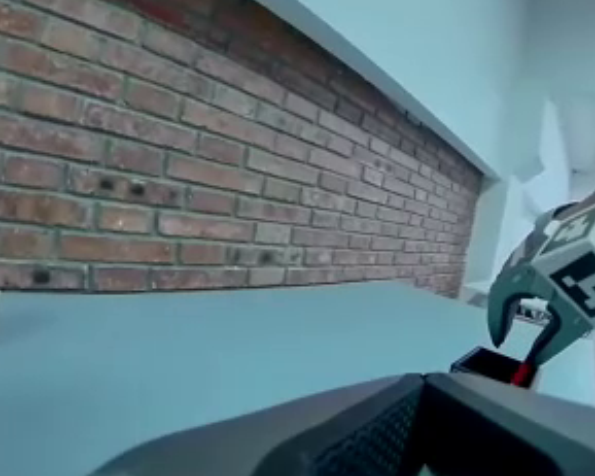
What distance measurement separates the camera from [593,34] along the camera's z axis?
1.104 m

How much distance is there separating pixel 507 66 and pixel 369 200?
125.9 cm

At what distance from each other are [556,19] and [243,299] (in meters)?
2.435

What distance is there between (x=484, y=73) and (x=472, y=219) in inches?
35.28

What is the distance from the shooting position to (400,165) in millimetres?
1108

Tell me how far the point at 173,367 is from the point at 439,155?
1.291 meters

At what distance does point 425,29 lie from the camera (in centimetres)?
82.7

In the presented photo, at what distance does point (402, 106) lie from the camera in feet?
3.408

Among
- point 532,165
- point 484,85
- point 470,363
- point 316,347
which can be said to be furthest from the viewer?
point 532,165

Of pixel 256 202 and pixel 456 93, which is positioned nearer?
pixel 256 202

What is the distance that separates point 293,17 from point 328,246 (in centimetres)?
63.3

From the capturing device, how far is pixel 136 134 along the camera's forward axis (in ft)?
1.928

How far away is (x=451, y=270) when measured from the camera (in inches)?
63.46

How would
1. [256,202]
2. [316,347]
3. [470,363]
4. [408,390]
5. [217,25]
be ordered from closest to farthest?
1. [408,390]
2. [470,363]
3. [316,347]
4. [217,25]
5. [256,202]

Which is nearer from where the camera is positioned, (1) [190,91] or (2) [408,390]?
(2) [408,390]

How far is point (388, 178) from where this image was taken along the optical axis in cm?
108.1

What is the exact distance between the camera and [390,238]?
1166 mm

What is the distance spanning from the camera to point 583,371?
1.483 ft

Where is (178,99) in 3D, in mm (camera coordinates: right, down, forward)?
(-252, -268, 615)

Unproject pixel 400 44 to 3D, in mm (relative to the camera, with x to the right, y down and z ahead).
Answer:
(266, -568, 774)

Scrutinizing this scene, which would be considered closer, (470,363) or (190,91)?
(470,363)

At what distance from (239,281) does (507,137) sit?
1.696 metres

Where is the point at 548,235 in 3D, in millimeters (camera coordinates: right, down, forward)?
(211, 1, 208)
